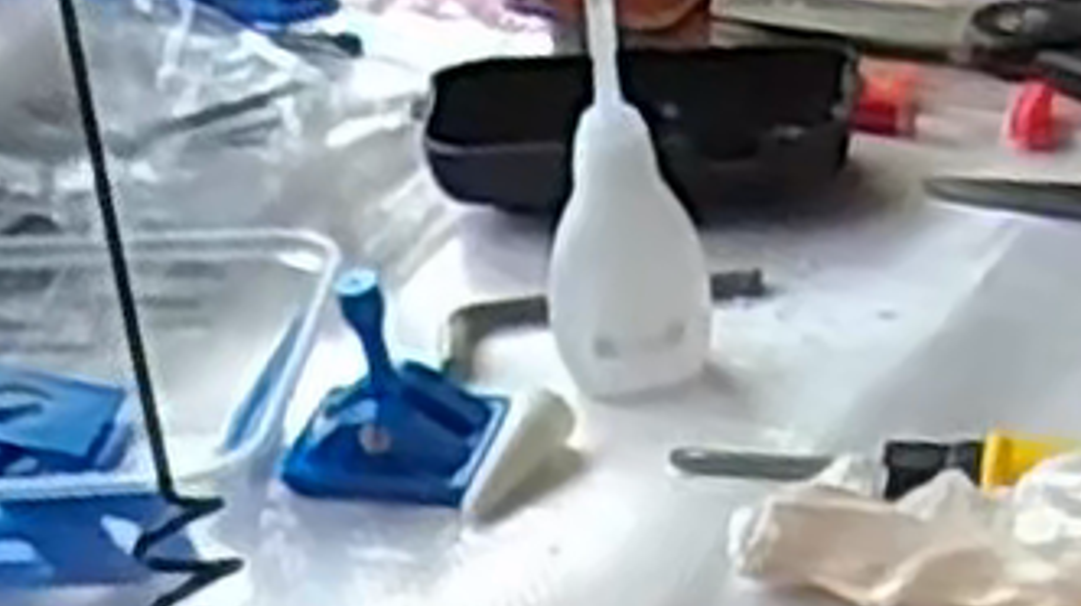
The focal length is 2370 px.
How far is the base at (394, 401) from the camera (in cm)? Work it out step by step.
Opposite edges: (373, 271), (300, 495)
True size ~ 5.0 cm
Size in the image = sqrt((373 - 300)**2 + (495 - 271)**2) = 236 px
Distance = focal length * true size / size in the image = 2370 * 5.0 / 236 = 50.2 cm
